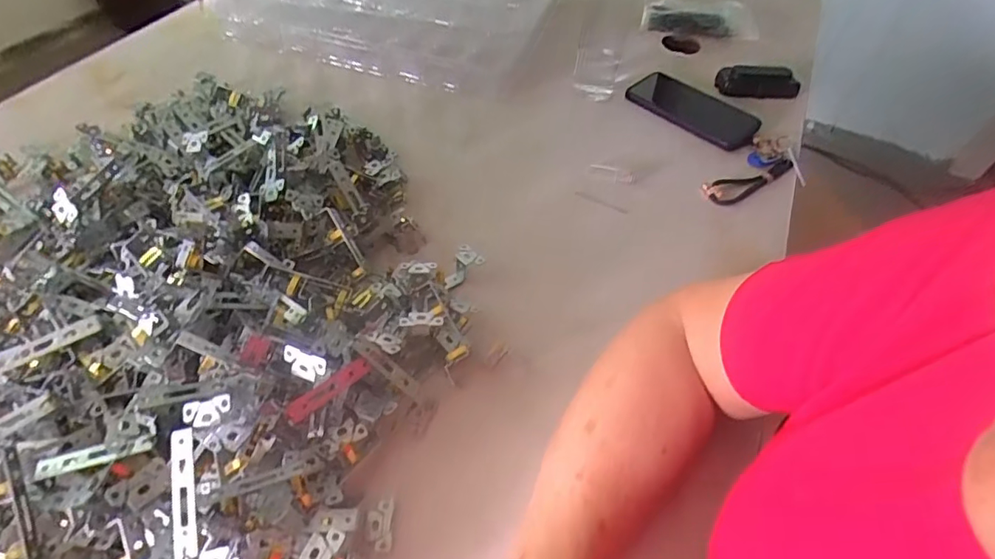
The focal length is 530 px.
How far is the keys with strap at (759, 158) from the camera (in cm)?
60.9
